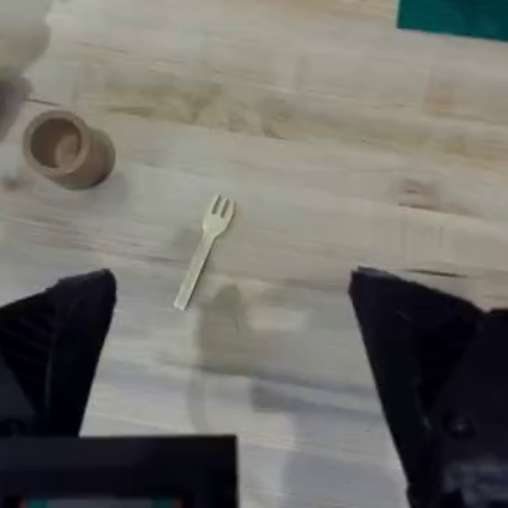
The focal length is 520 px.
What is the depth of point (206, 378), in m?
0.469
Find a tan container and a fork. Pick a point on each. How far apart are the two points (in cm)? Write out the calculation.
Tan container: pixel (68, 148), depth ≈ 47.1 cm
Fork: pixel (220, 210), depth ≈ 48.3 cm
Offset in the image plane ≈ 15.0 cm
Depth offset = 48.3 - 47.1 = 1.2 cm
Distance = sqrt(offset in the image plane^2 + depth offset^2) = sqrt(15.0^2 + 1.2^2) = 15.0 cm
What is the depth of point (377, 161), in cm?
48.8
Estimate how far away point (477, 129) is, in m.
0.491
